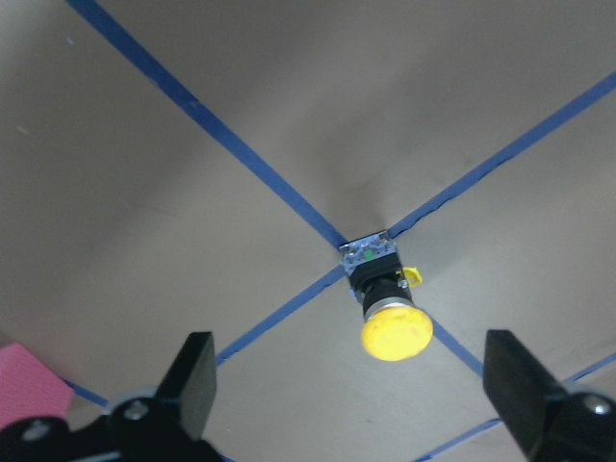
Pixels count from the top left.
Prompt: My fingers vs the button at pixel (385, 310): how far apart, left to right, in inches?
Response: right by 0.9 in

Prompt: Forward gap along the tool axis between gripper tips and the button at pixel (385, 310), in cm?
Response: 7.2 cm

